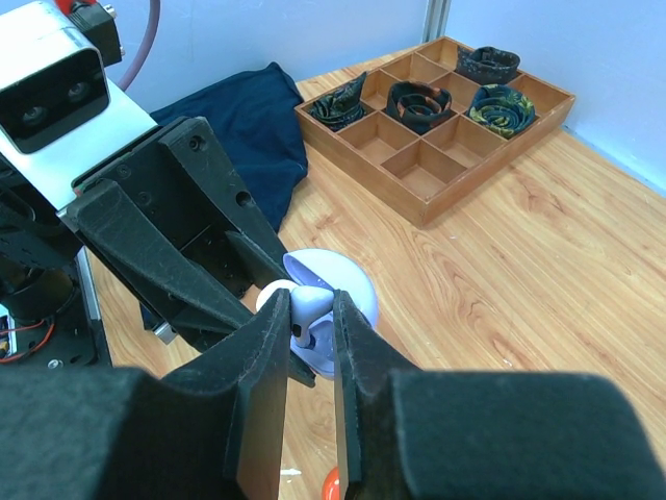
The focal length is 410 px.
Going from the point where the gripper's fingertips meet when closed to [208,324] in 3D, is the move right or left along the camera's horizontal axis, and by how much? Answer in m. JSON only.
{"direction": "left", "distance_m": 0.050}

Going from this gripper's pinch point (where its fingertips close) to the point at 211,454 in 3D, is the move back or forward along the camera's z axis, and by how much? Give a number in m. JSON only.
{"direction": "back", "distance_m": 0.094}

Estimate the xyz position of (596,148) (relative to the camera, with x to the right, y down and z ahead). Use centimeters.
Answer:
(42.5, -15.7, 63.8)

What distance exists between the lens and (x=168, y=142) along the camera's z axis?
173mm

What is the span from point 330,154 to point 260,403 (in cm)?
53.6

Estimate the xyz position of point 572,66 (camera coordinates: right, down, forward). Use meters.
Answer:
(0.375, -0.279, 0.617)

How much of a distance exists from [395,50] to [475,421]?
0.907 meters

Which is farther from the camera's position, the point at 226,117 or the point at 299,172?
the point at 226,117

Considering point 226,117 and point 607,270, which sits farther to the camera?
point 226,117

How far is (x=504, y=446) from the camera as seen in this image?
3.1cm

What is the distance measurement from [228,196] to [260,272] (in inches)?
1.63

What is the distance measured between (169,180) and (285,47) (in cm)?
61.4

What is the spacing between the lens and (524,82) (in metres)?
0.649

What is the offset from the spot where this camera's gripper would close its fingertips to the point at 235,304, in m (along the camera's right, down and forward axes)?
(-0.034, 0.005, 0.025)

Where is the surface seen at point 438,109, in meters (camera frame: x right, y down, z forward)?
(0.156, -0.198, 0.581)

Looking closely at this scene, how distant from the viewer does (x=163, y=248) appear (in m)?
0.170

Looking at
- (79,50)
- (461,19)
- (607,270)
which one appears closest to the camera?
(79,50)

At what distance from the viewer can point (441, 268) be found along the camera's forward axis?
479 mm

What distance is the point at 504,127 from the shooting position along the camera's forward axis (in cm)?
57.0

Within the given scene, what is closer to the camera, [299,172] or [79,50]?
[79,50]

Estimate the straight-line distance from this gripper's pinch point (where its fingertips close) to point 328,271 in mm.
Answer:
13

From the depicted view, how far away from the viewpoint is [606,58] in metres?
0.572

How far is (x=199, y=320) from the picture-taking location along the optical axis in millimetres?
193

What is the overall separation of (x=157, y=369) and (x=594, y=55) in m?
0.712

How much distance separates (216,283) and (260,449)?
0.109 m

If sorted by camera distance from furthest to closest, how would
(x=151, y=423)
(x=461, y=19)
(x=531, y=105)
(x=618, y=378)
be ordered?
(x=461, y=19)
(x=531, y=105)
(x=618, y=378)
(x=151, y=423)

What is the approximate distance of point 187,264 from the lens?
17.4 centimetres
